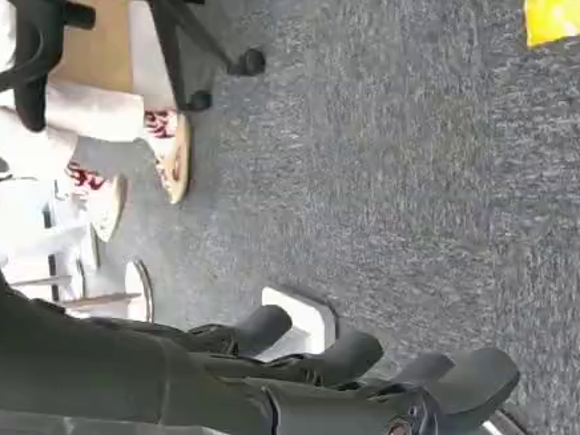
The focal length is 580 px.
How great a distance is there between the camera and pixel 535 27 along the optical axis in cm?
68.4

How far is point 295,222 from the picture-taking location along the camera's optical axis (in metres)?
1.245

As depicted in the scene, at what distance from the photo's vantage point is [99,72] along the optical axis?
176.9 centimetres

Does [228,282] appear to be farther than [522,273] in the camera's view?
Yes

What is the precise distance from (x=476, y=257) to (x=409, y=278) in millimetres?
158

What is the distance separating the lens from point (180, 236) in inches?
75.53

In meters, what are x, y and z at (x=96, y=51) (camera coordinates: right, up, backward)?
(-0.571, 0.494, -1.761)

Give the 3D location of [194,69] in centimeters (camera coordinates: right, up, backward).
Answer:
(-26.9, 42.2, -167.8)

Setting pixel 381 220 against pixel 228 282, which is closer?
pixel 381 220

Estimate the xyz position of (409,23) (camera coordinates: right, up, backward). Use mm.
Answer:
(185, 301, -883)

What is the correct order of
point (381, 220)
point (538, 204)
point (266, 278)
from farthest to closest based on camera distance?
1. point (266, 278)
2. point (381, 220)
3. point (538, 204)

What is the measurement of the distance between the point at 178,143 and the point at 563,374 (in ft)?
4.568

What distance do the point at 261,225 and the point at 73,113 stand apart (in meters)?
0.720

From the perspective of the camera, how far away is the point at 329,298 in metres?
1.153

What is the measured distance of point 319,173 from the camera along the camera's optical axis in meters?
1.144

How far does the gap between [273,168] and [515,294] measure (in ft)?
2.281

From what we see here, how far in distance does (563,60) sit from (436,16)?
234mm

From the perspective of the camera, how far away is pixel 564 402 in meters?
0.687

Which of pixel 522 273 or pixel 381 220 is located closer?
pixel 522 273

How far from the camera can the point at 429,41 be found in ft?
2.792

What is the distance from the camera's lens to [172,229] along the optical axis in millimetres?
1987

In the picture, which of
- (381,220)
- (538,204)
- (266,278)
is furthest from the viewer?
(266,278)

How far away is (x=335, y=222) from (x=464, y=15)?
18.33 inches
